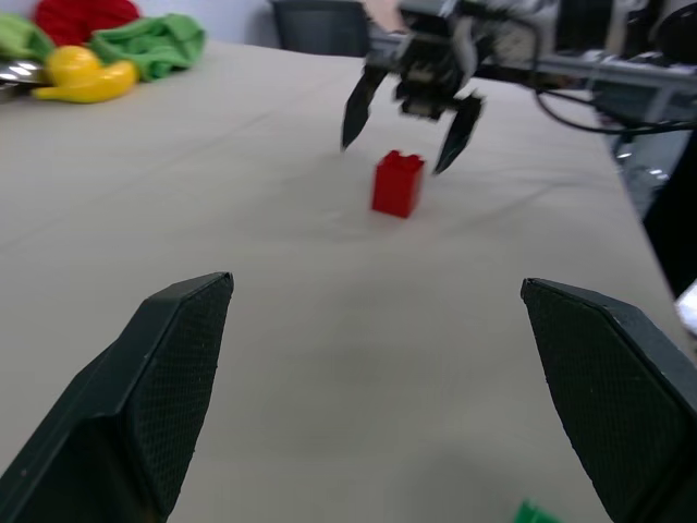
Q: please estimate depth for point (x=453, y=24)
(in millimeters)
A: 283
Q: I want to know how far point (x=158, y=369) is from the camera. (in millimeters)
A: 63
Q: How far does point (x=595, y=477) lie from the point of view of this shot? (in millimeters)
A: 71
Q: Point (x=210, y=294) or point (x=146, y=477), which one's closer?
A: point (x=146, y=477)
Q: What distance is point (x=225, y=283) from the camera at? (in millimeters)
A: 99
